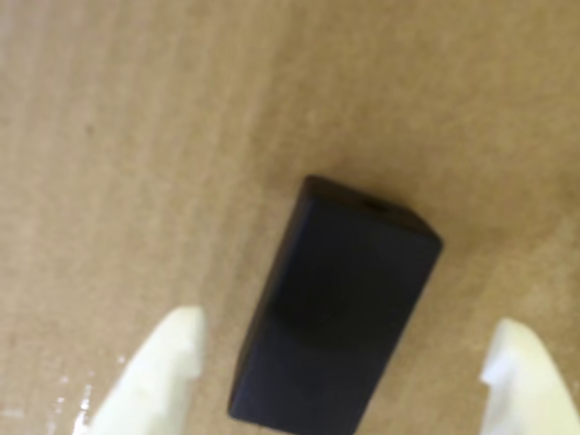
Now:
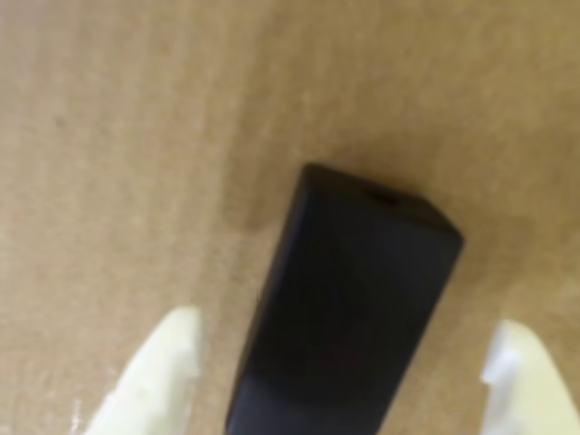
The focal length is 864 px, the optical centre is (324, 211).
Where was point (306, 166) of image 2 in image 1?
[308, 177]
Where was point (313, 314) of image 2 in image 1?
[314, 307]
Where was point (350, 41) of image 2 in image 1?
[351, 68]
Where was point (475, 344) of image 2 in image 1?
[450, 343]
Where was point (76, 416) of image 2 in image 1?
[85, 401]
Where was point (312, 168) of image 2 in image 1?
[313, 179]
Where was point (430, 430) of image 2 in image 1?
[406, 422]
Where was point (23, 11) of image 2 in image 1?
[63, 30]
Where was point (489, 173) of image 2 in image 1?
[468, 188]
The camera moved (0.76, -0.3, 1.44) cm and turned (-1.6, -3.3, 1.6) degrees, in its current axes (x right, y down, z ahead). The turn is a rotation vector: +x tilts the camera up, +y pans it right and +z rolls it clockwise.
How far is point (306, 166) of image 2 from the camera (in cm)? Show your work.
Match in image 1: (308, 177)
Lens distortion: small
Corrected for the turn = (308, 177) rotated by (1.6, 3.3, -1.6) degrees = (357, 153)
Shift in x = 357 - 306 = 51 px
Pixels from centre = 357 - 324 = 33 px
Depth = (focal length * move right - pixels from centre * move ahead) / shift = (864 * 0.76 - 33 * 1.44) / 51 = (656.64 - 47.52) / 51 = 609.12 / 51 = 11.9 cm
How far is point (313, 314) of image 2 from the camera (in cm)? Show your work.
Match in image 1: (314, 307)
Lens distortion: small
Corrected for the turn = (314, 307) rotated by (1.6, 3.3, -1.6) degrees = (366, 282)
Shift in x = 366 - 313 = 53 px
Pixels from centre = 366 - 324 = 42 px
Depth = (focal length * move right - pixels from centre * move ahead) / shift = (864 * 0.76 - 42 * 1.44) / 53 = (656.64 - 60.48) / 53 = 596.16 / 53 = 11.2 cm
